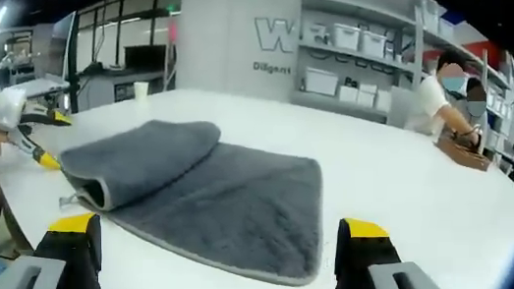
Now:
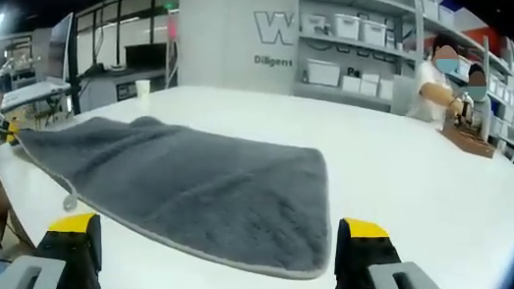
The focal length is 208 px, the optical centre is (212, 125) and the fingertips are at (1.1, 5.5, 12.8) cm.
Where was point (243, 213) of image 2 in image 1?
[238, 219]
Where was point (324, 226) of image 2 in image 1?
[316, 235]
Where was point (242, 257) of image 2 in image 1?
[235, 261]
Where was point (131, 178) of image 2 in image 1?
[129, 180]
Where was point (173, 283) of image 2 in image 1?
[168, 285]
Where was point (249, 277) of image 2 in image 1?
[242, 282]
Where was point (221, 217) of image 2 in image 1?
[217, 223]
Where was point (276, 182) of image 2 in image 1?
[272, 190]
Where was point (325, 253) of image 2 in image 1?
[315, 260]
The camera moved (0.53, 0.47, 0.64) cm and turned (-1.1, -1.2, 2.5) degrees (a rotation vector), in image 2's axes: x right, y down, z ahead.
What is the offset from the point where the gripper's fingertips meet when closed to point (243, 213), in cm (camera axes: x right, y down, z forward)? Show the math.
Same point in image 1: (238, 219)
Lens distortion: small
Corrected for the turn = (238, 219) rotated by (1.1, 1.2, -2.5) degrees = (246, 213)
Disparity in x = 246 − 243 = 3 px, too small to triangulate
Depth ≈ 25.7 cm
Right of the camera ≈ 4.0 cm
Down from the camera ≈ 11.7 cm
From the fingertips = (right, down, depth) − fingertips = (4.0, 11.7, 25.7) − (1.1, 5.5, 12.8) = (2.9, 6.2, 12.9) cm
Between the fingers? no
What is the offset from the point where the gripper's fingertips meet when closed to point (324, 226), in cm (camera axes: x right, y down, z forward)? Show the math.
Same point in image 1: (316, 235)
Lens distortion: too large to triangulate
Depth ≈ 21.9 cm
Right of the camera ≈ 14.6 cm
Down from the camera ≈ 13.1 cm
From the fingertips = (right, down, depth) − fingertips = (14.6, 13.1, 21.9) − (1.1, 5.5, 12.8) = (13.5, 7.6, 9.1) cm
Between the fingers? no
